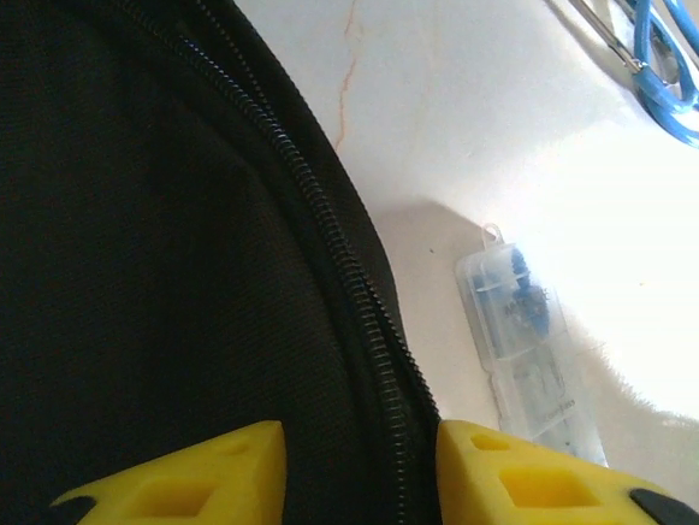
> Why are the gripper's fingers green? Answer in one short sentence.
The gripper's fingers are yellow, not green.
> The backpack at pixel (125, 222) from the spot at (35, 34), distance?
approx 59 mm
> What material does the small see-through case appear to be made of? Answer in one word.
Plastic
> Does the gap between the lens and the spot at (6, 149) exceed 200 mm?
no
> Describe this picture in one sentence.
Two yellow gripper fingers are positioned over a black zippered fabric item on a pale surface, with a clear case and a blue-handled tool nearby.
